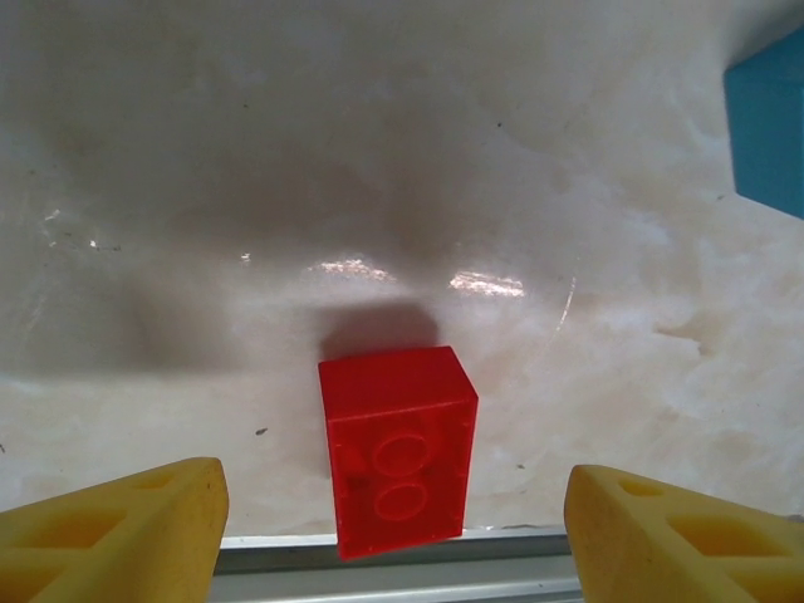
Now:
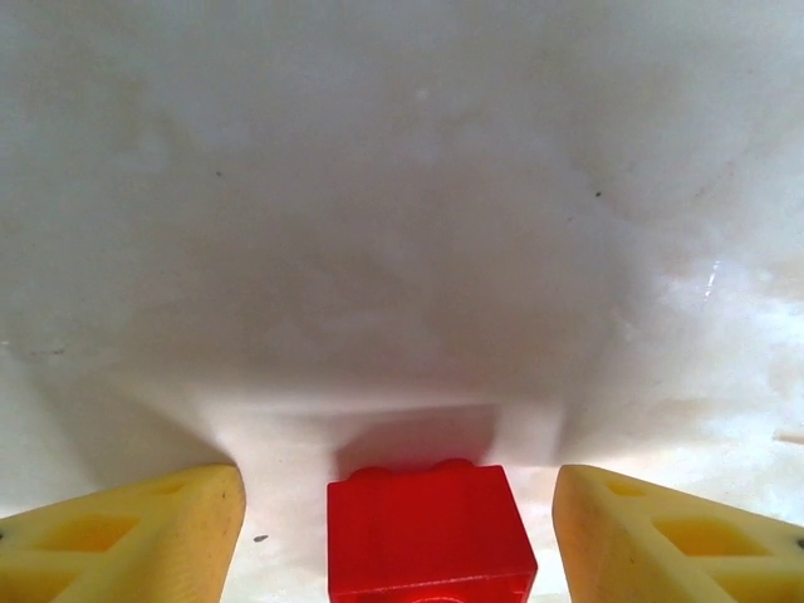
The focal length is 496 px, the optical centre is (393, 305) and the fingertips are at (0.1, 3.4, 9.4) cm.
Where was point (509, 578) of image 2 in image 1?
[458, 405]
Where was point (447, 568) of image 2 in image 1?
[415, 402]
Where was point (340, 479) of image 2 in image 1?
[328, 360]
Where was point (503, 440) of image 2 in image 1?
[450, 330]
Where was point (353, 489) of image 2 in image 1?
[338, 364]
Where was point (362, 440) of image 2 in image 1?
[343, 329]
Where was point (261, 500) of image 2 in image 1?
[264, 390]
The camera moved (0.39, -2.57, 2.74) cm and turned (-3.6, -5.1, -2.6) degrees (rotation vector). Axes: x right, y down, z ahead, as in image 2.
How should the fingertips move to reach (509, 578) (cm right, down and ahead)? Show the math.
In image 1: (458, 405)
Lens distortion: small
Corrected for the turn = (458, 405) rotated by (3.6, 5.1, 2.6) degrees = (499, 378)
Shift in y = 378 − 578 = -200 px
Pixels from centre = 378 − 305 = 73 px
Depth = (focal length × move down − pixels from centre × move ahead) / shift = (496 × (-2.57) − 73 × 2.74) / (-200) = (-1274.72 − 200.02) / (-200) = -1474.74 / (-200) = 7.4 cm
Right of the camera = (x − centre x) × depth / focal length = (509 − 393) × 7.4 / 496 = 1.7 cm
Down from the camera = (y − centre y) × depth / focal length = (578 − 305) × 7.4 / 496 = 4.1 cm
From the fingertips = (right, down, depth) − fingertips = (1.7, 4.1, 7.4) − (0.1, 3.4, 9.4) = (1.6, 0.7, -2.0) cm
Would the fingertips close on that exact spot? yes
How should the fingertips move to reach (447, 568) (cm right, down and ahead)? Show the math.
In image 1: (415, 402)
Lens distortion: small
Corrected for the turn = (415, 402) rotated by (3.6, 5.1, 2.6) degrees = (455, 372)
Shift in y = 372 − 568 = -196 px
Pixels from centre = 372 − 305 = 67 px
Depth = (focal length × move down − pixels from centre × move ahead) / shift = (496 × (-2.57) − 67 × 2.74) / (-196) = (-1274.72 − 183.58) / (-196) = -1458.3 / (-196) = 7.4 cm
Right of the camera = (x − centre x) × depth / focal length = (447 − 393) × 7.4 / 496 = 0.8 cm
Down from the camera = (y − centre y) × depth / focal length = (568 − 305) × 7.4 / 496 = 3.9 cm
From the fingertips = (right, down, depth) − fingertips = (0.8, 3.9, 7.4) − (0.1, 3.4, 9.4) = (0.7, 0.5, -2.0) cm
Would the fingertips close on that exact spot? yes
